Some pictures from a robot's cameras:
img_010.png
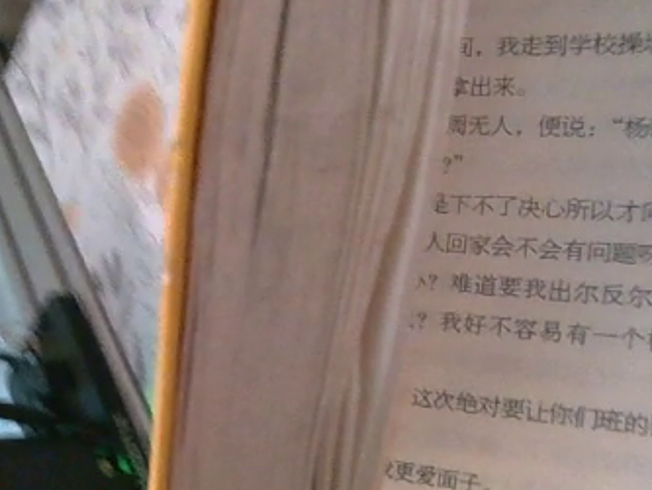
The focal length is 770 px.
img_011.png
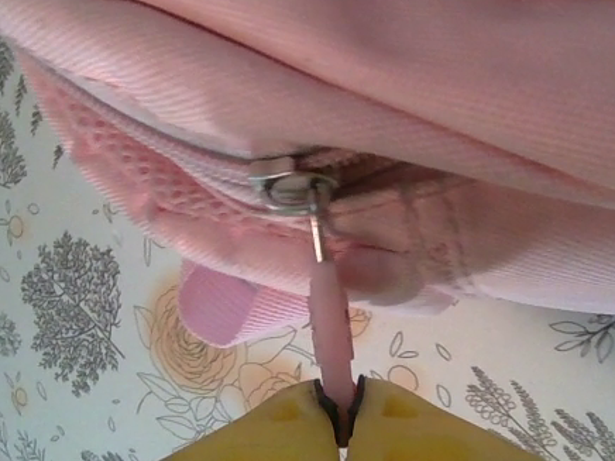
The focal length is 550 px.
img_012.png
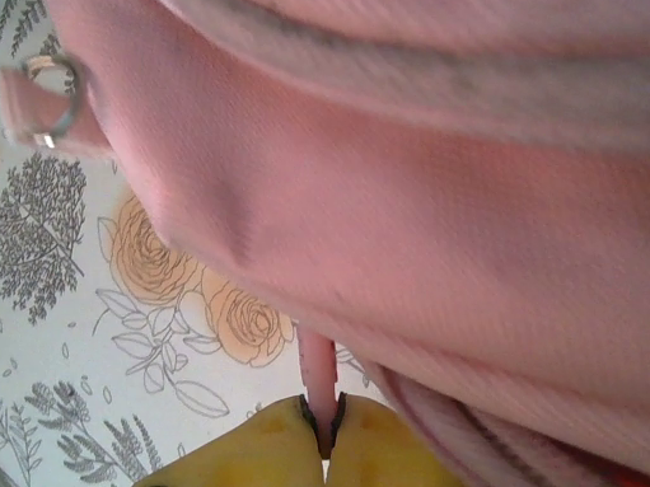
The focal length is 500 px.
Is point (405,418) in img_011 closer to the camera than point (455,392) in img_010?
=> Yes
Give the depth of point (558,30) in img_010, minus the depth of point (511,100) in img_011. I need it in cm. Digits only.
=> 13.3
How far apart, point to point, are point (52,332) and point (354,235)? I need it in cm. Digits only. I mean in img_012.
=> 15.2
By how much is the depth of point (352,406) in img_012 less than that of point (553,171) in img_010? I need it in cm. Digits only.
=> 10.9
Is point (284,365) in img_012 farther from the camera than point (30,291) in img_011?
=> No
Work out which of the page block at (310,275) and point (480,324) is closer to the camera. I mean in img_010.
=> page block at (310,275)
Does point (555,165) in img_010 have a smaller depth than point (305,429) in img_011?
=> No
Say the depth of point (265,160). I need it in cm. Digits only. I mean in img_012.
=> 7.5
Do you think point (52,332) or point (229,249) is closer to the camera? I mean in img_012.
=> point (229,249)
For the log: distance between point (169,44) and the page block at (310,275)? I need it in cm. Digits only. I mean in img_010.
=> 29.1
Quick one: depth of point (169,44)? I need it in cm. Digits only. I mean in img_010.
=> 32.2
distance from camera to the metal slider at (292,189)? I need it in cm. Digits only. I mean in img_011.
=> 8.1
